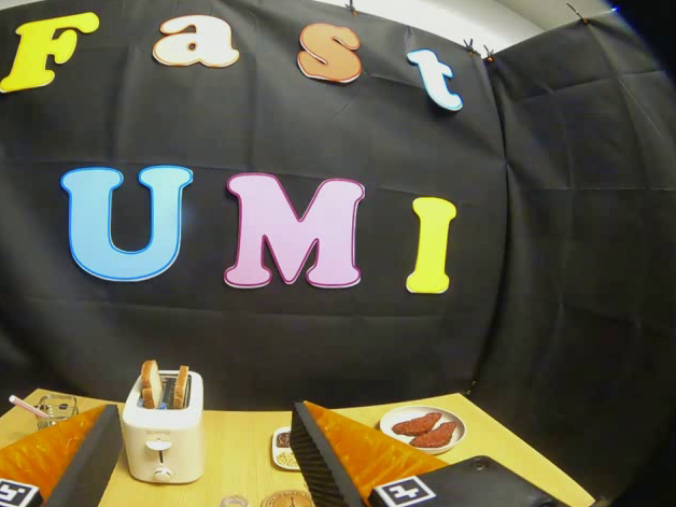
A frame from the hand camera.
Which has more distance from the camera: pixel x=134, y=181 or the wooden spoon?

not in this picture

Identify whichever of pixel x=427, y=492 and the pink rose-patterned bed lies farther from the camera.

no pink rose-patterned bed visible

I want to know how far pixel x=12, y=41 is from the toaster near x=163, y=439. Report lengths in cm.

123.5

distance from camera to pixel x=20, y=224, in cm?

56.1

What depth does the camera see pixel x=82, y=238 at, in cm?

63.0

